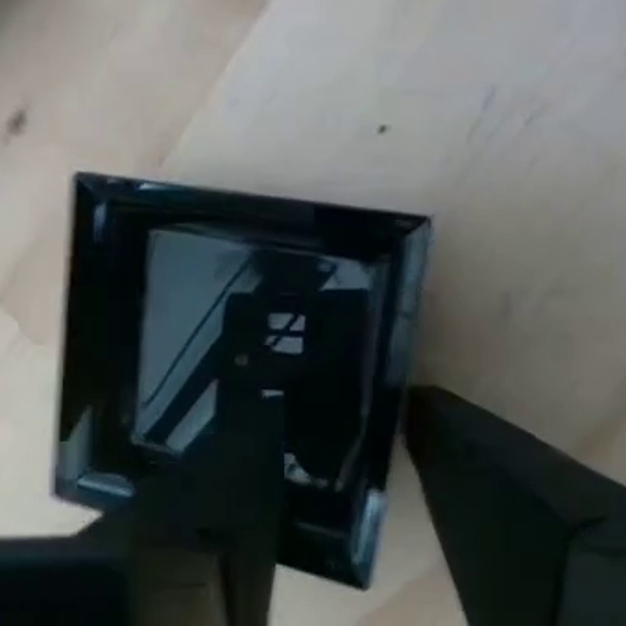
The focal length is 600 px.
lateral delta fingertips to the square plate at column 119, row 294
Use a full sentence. To line the gripper up with the square plate at column 119, row 294, it needs to move 38mm to the left.
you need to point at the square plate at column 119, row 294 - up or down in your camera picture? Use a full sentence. In the wrist camera frame, the gripper points at the square plate at column 119, row 294 by going up.
